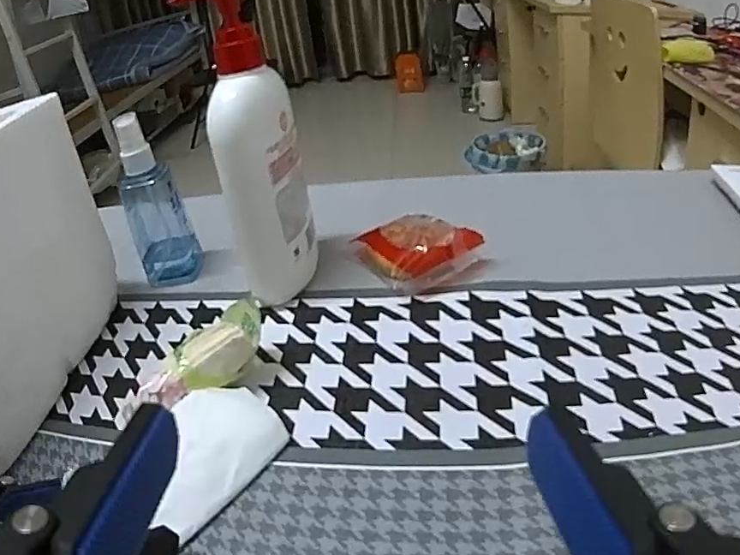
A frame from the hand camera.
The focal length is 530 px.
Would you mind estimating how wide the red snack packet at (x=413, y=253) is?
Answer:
0.070m
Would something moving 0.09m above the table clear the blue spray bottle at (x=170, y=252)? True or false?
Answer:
false
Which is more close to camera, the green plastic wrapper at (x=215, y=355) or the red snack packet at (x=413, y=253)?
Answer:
the green plastic wrapper
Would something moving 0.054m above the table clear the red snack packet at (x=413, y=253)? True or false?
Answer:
true
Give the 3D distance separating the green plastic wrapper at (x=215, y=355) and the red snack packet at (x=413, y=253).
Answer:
0.140m
